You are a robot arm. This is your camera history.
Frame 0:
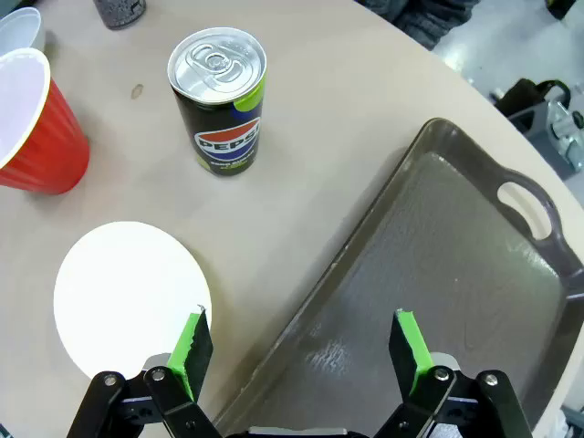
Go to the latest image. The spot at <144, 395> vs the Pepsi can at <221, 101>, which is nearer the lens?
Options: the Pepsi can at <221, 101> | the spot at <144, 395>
the spot at <144, 395>

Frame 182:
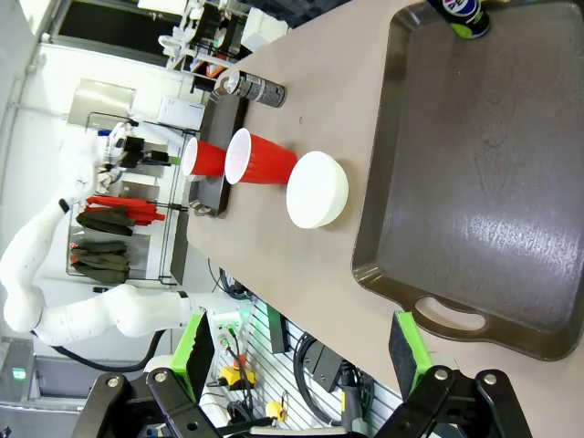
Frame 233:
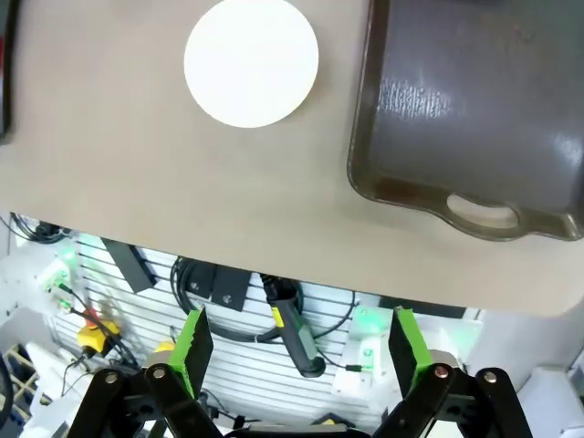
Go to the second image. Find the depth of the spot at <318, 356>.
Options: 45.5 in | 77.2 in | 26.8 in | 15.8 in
26.8 in

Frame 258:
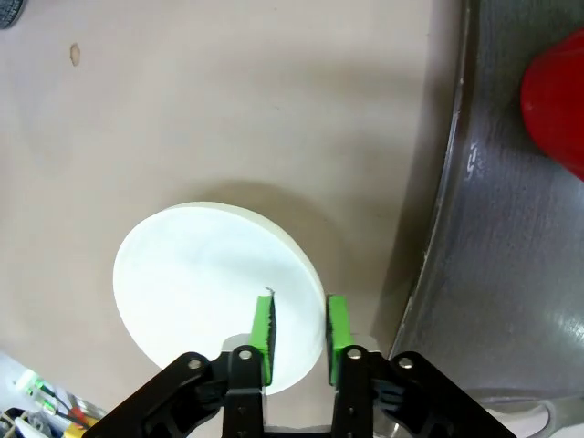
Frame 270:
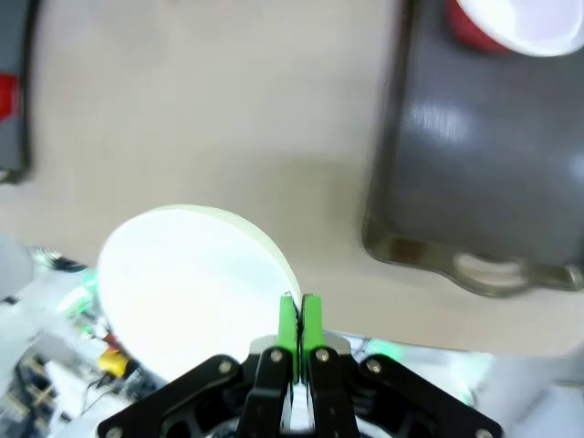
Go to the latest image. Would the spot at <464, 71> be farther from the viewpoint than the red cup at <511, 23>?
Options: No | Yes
Yes

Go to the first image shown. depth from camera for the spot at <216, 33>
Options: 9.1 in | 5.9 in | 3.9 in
5.9 in

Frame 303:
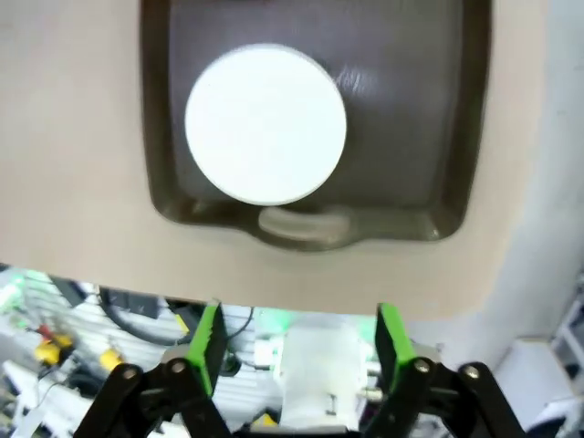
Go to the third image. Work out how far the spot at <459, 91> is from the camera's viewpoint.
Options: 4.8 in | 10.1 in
10.1 in

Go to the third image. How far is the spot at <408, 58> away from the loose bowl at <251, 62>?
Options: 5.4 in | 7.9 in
5.4 in

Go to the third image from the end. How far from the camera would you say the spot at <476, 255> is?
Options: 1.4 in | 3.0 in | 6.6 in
6.6 in

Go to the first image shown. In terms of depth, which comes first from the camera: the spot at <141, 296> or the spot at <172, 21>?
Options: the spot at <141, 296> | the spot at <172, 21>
the spot at <141, 296>

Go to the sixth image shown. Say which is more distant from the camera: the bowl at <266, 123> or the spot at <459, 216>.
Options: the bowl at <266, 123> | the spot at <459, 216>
the spot at <459, 216>

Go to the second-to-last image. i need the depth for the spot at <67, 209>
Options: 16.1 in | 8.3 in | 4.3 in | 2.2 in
16.1 in

